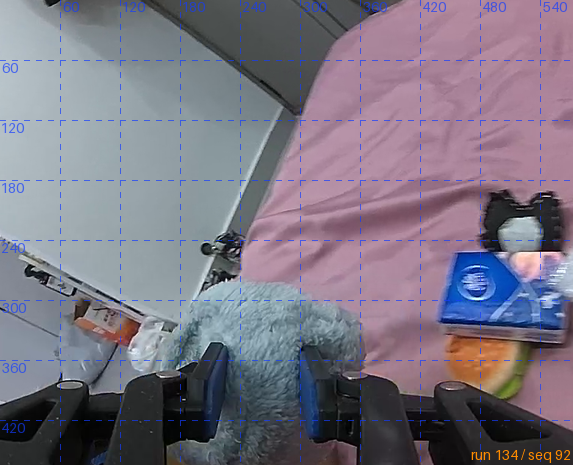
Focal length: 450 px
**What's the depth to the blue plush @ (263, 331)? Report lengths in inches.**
5.5 inches

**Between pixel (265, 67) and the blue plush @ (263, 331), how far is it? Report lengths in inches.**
62.2 inches

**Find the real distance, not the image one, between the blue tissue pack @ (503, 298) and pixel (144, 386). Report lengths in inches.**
7.7 inches

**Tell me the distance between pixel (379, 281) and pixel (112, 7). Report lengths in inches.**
56.8 inches

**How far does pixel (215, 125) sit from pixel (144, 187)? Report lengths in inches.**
13.7 inches

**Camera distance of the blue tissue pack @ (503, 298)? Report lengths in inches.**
8.7 inches

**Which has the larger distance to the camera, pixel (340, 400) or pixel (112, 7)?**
pixel (112, 7)

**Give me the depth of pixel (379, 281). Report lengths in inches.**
14.0 inches

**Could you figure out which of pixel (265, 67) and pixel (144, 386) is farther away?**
pixel (265, 67)

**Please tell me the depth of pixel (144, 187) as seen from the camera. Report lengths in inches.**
55.7 inches

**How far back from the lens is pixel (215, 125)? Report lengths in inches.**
61.9 inches

